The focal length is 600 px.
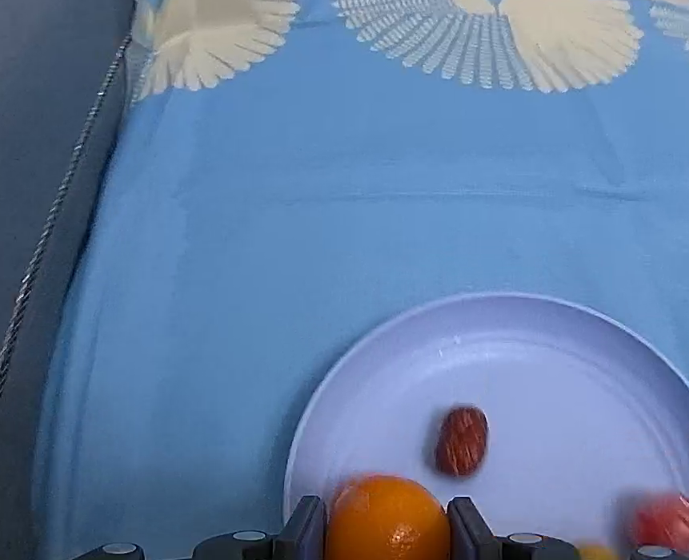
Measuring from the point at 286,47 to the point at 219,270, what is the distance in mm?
231

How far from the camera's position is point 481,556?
3.94 inches

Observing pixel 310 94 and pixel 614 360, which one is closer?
pixel 614 360

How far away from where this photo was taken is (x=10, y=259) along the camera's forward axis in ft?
0.879

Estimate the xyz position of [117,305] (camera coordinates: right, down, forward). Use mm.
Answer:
(-124, 11, 309)

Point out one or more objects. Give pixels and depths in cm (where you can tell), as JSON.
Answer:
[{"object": "red fruit", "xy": [666, 522], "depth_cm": 20.8}, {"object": "yellowish fruit", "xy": [598, 554]}, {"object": "pale blue plate", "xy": [566, 344], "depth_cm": 27.8}]

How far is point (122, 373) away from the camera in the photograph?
28.5 centimetres

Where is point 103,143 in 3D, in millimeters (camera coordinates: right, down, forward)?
(-168, -98, 385)

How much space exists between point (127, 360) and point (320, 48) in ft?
0.981

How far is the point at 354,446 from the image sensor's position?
0.254 metres

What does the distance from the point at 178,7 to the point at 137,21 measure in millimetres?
44

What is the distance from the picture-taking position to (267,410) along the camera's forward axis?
0.905 feet

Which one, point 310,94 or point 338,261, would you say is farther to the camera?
point 310,94

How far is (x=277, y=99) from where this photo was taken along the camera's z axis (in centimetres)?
42.3

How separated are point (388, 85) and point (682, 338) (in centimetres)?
27.2

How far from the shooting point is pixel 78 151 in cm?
35.2

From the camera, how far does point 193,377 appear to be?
287 millimetres

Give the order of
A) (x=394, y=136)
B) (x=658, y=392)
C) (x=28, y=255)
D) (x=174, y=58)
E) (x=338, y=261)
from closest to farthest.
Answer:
(x=658, y=392) < (x=28, y=255) < (x=338, y=261) < (x=394, y=136) < (x=174, y=58)
